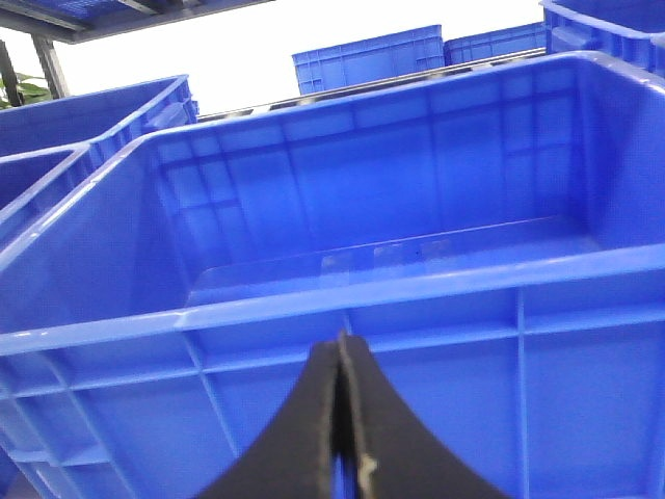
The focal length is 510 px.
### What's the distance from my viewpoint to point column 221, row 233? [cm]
approx. 55.0cm

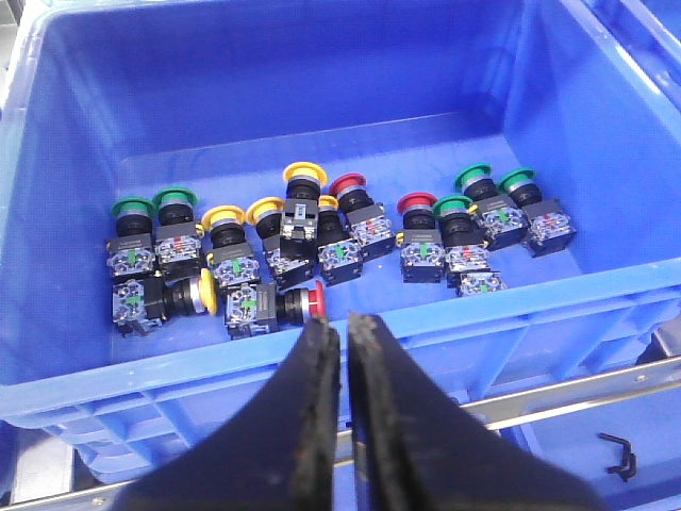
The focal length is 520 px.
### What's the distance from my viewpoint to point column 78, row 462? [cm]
approx. 35.1cm

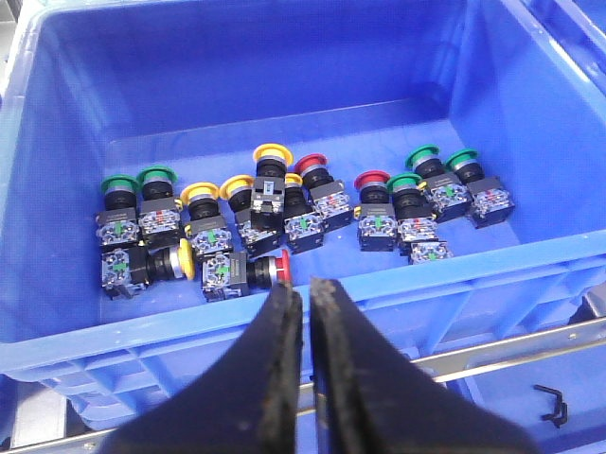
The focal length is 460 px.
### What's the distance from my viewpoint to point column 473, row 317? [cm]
approx. 34.7cm

